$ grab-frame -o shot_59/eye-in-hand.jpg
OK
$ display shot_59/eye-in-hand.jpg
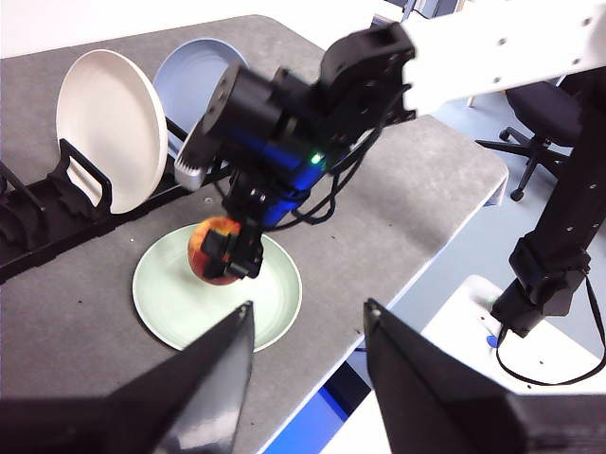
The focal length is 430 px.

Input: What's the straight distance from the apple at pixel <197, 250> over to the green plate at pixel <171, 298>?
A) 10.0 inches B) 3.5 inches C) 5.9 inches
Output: B)
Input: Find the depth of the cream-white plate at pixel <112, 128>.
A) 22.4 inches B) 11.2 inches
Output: A)
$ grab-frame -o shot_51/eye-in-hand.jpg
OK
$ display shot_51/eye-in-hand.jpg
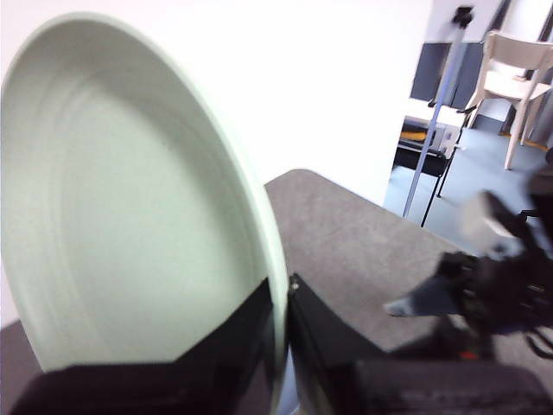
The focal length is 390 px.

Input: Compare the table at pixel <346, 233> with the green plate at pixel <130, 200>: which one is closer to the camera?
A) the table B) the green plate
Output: B)
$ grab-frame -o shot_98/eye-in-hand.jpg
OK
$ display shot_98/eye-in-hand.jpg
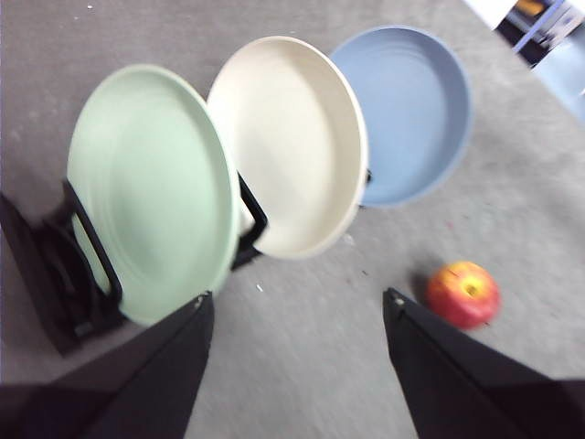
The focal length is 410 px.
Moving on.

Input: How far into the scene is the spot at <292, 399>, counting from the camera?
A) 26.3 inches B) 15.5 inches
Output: B)
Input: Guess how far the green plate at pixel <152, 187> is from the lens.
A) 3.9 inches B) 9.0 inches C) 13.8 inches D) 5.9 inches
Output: C)
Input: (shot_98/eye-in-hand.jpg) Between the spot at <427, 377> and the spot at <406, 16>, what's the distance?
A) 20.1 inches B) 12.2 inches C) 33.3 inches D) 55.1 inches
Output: C)
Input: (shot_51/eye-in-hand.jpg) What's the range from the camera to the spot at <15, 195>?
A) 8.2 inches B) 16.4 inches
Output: A)
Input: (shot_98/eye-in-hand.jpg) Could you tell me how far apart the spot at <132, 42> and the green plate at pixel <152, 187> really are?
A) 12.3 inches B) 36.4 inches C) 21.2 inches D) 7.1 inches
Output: A)
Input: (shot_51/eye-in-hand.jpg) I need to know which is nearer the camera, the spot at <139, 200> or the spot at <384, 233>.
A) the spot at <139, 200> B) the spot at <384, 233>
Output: A)
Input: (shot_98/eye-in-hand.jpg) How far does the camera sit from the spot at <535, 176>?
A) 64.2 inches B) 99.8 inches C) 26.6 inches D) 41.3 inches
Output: C)
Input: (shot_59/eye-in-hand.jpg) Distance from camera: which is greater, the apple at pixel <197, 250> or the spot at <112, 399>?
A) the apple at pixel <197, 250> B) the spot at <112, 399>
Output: A)
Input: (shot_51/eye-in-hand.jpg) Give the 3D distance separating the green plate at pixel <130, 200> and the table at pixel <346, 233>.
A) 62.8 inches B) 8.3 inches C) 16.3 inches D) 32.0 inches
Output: D)
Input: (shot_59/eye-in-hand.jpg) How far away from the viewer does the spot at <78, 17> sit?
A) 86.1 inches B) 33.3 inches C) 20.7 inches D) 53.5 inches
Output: B)
